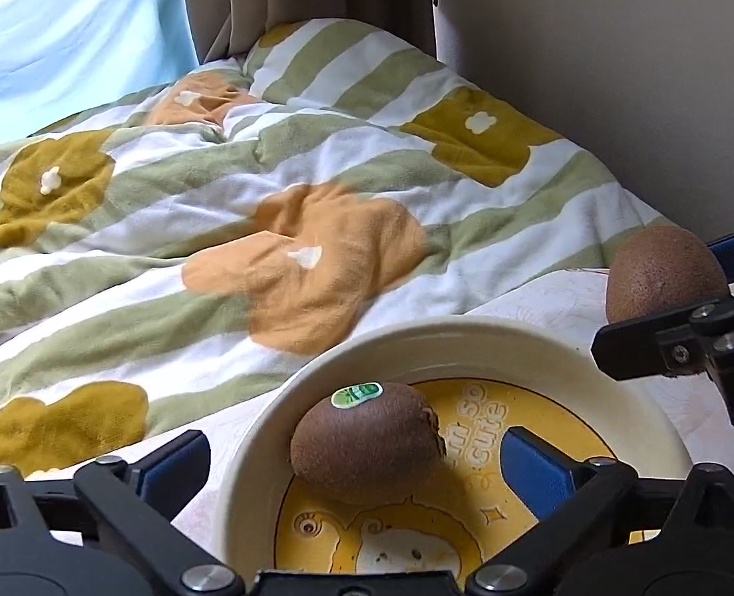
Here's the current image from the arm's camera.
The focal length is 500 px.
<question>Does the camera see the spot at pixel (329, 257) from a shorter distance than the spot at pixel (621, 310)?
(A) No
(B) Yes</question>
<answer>(A)</answer>
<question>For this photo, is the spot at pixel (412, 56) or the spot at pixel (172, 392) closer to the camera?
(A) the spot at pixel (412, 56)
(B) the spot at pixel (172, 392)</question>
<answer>(B)</answer>
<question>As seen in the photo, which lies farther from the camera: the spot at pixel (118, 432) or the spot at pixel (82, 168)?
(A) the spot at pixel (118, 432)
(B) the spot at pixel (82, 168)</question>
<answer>(B)</answer>
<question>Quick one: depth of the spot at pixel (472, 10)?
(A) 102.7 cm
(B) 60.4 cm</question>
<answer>(A)</answer>
